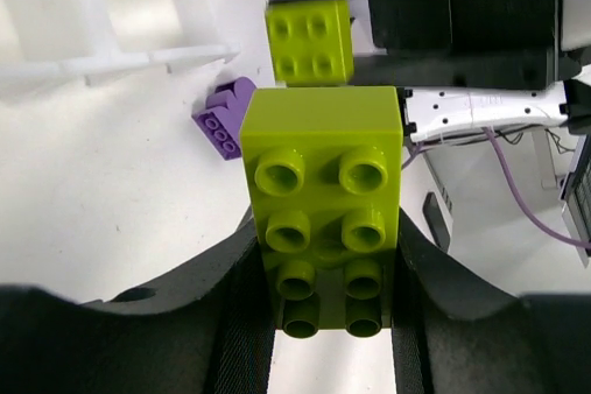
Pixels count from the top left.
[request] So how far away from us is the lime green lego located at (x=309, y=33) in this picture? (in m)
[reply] 0.187 meters
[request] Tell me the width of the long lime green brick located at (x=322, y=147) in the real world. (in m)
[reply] 0.031 meters
